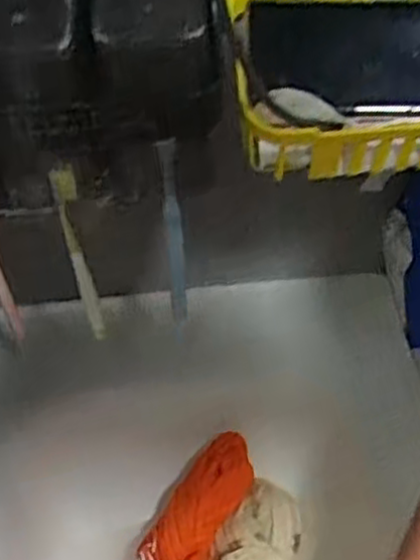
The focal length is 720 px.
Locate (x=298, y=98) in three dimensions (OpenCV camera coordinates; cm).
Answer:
(5.7, -11.2, 48.4)

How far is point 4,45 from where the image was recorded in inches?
16.33

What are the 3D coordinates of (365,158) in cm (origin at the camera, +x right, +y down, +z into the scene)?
(10.7, -8.0, 51.0)

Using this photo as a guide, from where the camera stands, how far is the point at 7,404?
2.209ft

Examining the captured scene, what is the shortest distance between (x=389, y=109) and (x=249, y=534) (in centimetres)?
36.9

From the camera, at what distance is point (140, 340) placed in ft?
2.31

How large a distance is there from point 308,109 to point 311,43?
0.04 meters

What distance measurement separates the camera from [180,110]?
1.503 feet

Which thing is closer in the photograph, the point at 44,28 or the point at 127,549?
the point at 44,28

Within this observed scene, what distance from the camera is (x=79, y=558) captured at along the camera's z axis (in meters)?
0.63

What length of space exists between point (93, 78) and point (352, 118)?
0.584 ft

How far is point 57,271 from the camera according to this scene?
0.69 m

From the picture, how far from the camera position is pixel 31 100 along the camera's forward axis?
1.414 ft

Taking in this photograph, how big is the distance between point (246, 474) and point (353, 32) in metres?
0.36

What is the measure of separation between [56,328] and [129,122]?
309mm

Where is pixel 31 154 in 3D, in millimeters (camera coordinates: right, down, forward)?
(-107, -72, 462)

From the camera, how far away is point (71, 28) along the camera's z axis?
0.42 metres

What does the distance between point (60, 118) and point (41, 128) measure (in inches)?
0.53

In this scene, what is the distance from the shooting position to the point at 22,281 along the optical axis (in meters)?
0.69
